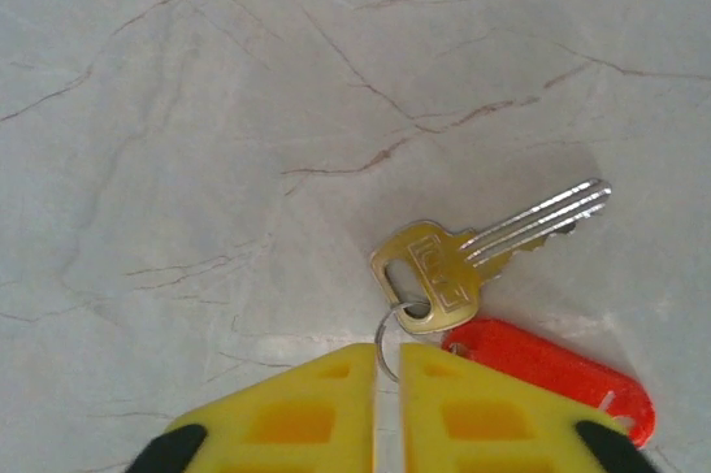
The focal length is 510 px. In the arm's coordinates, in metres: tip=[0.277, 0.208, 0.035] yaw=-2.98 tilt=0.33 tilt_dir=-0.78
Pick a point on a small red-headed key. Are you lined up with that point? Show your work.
Small red-headed key: pixel (493, 343)
Spot straight below the gripper: (407, 310)
Offset right in the image ≈ 0.019 m
Offset up in the image ≈ -0.005 m
Image right, in the arm's axes = (cos(yaw), sin(yaw)) = (cos(-2.98), sin(-2.98)) = (-0.987, -0.161)
Image up, in the arm's axes = (-sin(yaw), cos(yaw)) = (0.161, -0.987)
Move = offset right * image right + offset up * image up = 0.019 * (-0.987, -0.161) + (-0.005) * (0.161, -0.987) = (-0.020, 0.002) m
Goal = tip + move = (0.277, 0.208) + (-0.020, 0.002) = (0.257, 0.210) m
Distance to move = sqrt((-0.020)^2 + 0.002^2) = 0.02010 m
Lined up (within 0.02 m)? 0.02010 >= 0.02, so no
